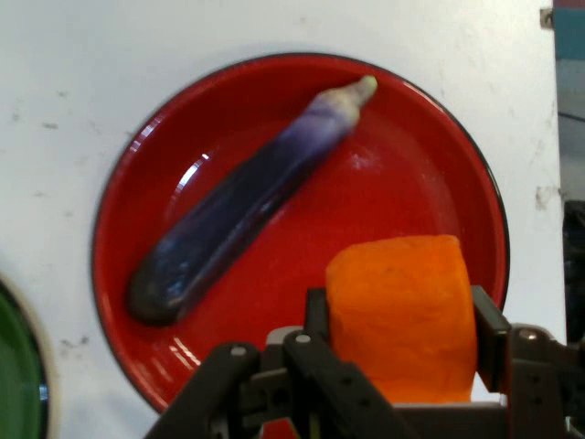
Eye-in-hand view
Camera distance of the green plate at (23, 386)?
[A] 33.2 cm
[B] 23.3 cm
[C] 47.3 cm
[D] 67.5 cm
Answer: [A]
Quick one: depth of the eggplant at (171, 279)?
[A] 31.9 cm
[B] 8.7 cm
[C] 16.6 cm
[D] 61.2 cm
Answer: [A]
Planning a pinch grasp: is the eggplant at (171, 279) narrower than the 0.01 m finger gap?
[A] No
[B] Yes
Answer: [A]
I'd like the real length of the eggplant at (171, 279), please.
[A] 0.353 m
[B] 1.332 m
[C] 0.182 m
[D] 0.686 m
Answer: [C]
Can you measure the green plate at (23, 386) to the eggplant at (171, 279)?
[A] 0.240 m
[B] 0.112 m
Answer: [B]
